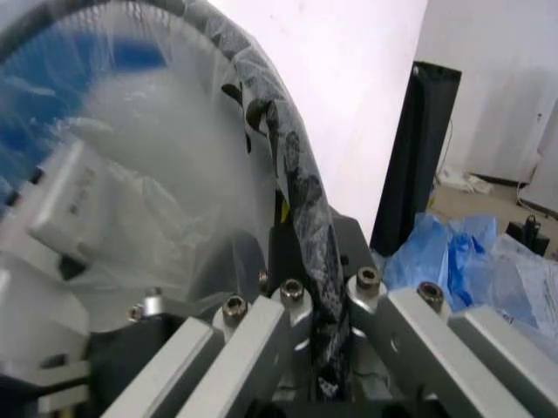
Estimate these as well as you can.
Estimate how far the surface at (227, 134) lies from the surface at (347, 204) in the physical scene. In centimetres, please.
37.1 centimeters
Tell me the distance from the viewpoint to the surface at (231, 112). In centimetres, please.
12.9 centimeters
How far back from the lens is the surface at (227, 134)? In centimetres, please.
13.5 centimeters
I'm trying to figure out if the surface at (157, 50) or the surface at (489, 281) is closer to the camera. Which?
the surface at (157, 50)
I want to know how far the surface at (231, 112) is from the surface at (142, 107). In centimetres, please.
5.3 centimeters
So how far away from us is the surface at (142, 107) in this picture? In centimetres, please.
14.6 centimeters
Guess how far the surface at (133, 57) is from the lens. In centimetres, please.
13.7 centimeters
